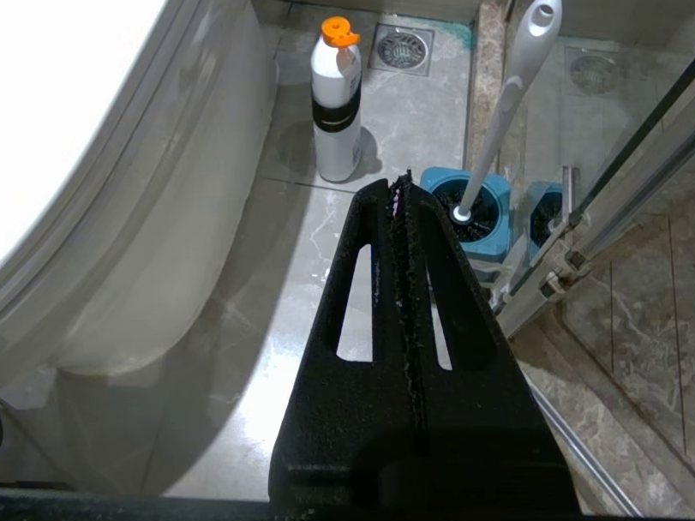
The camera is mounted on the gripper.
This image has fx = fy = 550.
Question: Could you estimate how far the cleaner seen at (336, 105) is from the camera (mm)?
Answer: 643 mm

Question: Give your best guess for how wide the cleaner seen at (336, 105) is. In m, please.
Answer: 0.059 m

